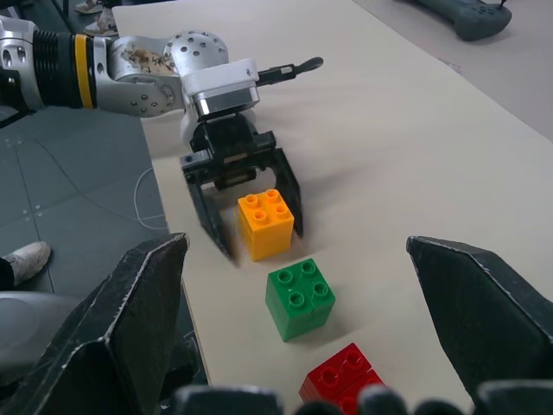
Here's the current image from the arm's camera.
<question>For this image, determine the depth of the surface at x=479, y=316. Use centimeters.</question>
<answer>7.1</answer>
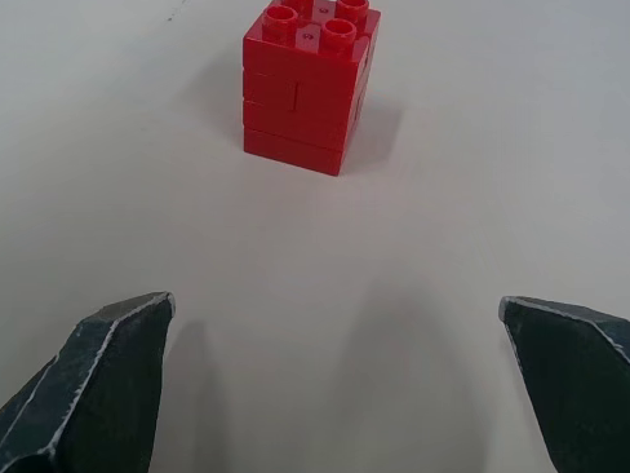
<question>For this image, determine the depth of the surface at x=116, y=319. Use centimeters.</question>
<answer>7.5</answer>
